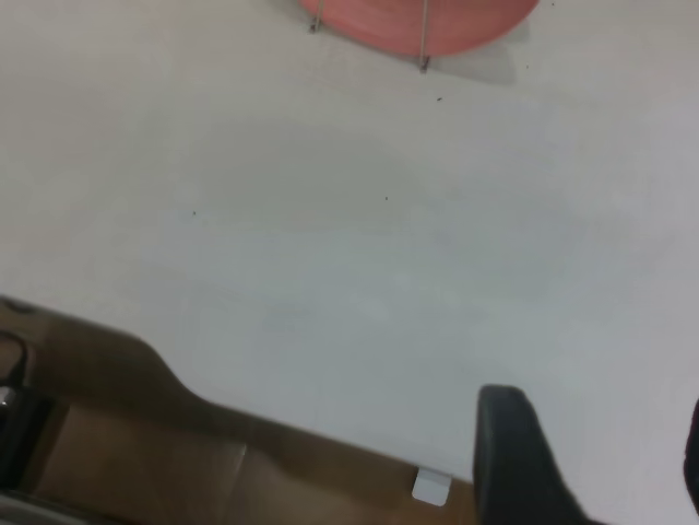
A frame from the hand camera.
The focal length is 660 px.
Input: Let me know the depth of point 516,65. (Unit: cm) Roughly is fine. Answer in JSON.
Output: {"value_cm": 48}
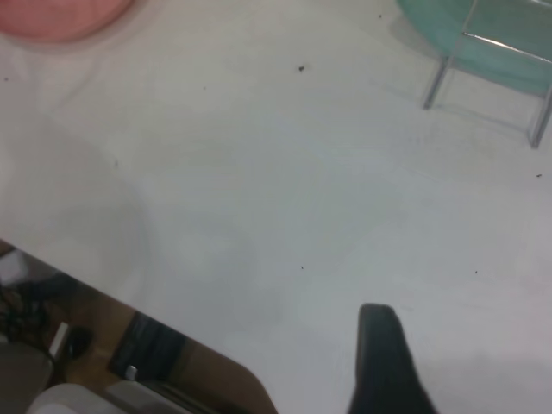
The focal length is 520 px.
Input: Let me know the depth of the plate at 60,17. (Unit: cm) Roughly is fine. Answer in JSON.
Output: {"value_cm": 52}
